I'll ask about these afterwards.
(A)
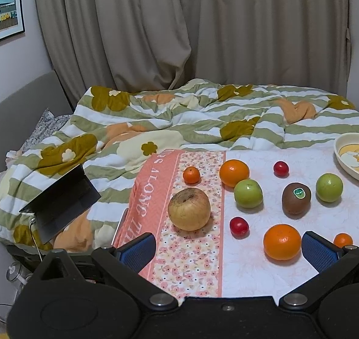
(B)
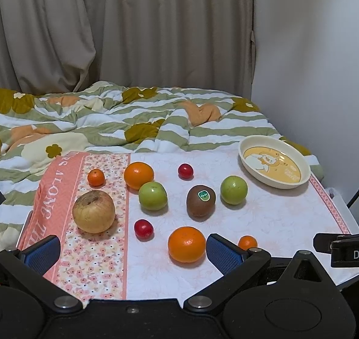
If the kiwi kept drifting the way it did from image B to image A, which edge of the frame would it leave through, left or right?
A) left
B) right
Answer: B
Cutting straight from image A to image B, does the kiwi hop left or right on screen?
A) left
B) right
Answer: A
